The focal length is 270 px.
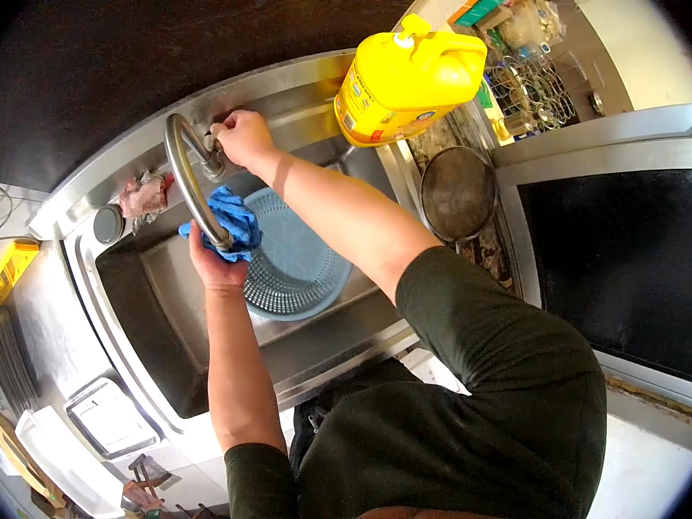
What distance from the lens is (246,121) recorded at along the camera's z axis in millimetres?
326

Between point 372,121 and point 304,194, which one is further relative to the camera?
point 372,121

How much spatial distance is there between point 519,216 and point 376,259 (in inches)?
18.02

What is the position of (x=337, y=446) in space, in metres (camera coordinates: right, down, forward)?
(-0.010, 0.240, 0.280)

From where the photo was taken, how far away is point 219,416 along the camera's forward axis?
26.6cm

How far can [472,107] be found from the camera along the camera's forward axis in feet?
1.74

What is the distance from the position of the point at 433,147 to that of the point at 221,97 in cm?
45.4

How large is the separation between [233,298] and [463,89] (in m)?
0.46

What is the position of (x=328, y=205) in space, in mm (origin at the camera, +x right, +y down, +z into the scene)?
(-21, -63, 307)

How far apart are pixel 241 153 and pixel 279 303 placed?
43.7 cm

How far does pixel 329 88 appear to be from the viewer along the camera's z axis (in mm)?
453

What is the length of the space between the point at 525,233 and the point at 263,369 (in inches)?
24.52

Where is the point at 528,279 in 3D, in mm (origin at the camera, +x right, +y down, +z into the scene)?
(477, 49, 578)

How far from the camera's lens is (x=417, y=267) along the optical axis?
0.819 ft

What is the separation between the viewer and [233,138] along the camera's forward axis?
12.86 inches

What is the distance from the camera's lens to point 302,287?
0.74 meters

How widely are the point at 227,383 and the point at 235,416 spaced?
4.4 cm

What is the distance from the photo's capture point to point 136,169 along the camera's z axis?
35.6 cm

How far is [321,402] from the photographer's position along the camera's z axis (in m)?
0.52
